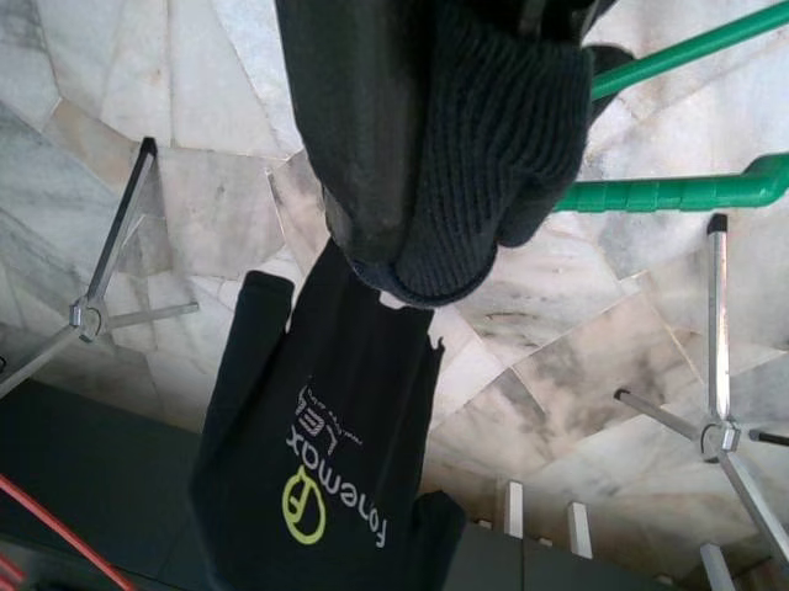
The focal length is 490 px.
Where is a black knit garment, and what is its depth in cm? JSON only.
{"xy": [508, 111], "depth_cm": 7.0}
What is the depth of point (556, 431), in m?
1.235
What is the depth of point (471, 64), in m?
0.069
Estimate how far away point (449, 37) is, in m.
0.069
